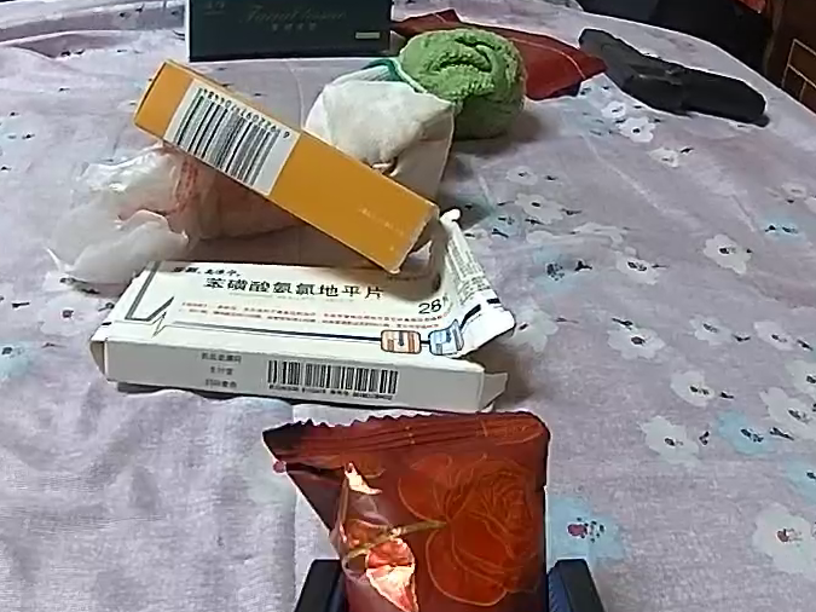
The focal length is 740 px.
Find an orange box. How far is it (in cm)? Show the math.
Position in the image: (365, 209)
Edge pixels: (265, 196), (302, 132)
Size in the image = sqrt((302 - 265)^2 + (196 - 132)^2) = 74 px
Actual size: about 2.3 cm
Distance = focal length * actual size / size in the image = 740 * 2.3 / 74 = 23.0 cm
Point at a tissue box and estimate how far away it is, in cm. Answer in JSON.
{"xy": [271, 13], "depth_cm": 45.5}
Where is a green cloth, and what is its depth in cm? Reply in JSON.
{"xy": [472, 68], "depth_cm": 35.7}
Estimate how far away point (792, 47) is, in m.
1.163
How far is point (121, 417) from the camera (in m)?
0.194
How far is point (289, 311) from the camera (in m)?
0.223
